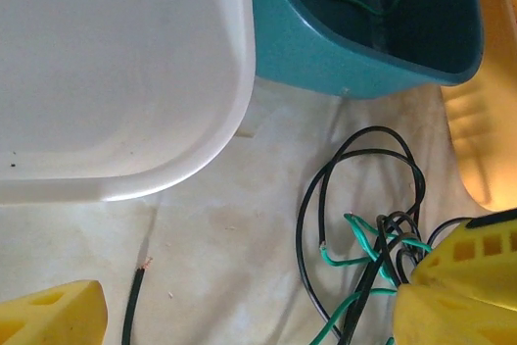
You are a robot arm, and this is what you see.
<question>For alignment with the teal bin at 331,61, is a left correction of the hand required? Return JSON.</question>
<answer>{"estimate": false}</answer>
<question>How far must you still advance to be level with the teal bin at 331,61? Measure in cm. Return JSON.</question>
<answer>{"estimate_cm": 9.9}</answer>
